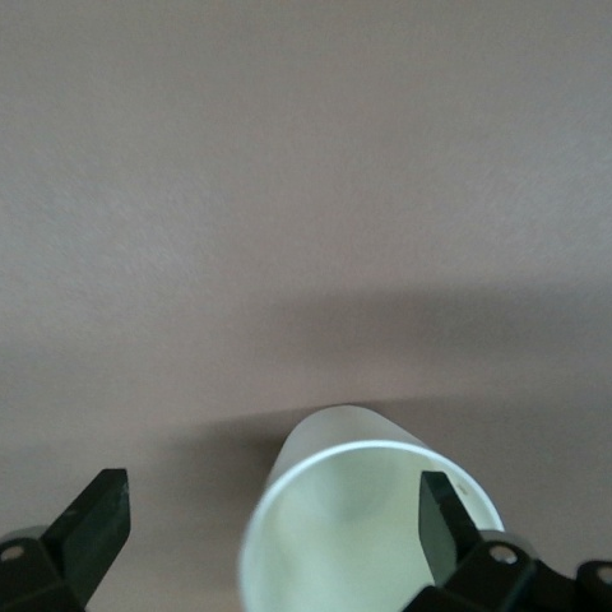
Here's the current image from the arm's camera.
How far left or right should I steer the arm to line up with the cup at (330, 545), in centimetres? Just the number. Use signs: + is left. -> -2.1
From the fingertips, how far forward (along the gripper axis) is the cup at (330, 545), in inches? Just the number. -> 1.6
